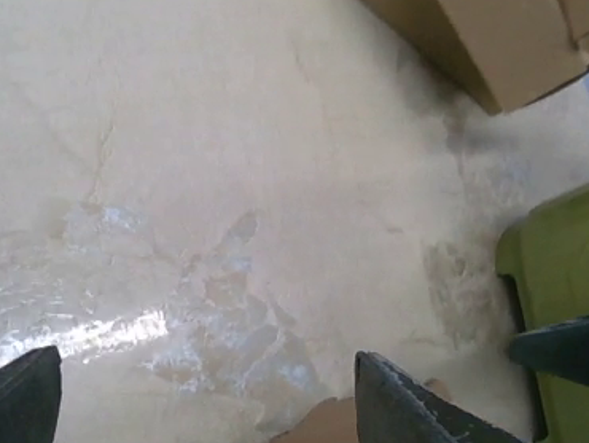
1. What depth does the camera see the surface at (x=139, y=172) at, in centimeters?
33.0
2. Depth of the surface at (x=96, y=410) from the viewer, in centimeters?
27.2
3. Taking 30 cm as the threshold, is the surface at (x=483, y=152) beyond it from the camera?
yes
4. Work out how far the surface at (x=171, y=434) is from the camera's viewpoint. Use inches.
11.5
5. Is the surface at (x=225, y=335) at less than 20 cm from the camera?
no
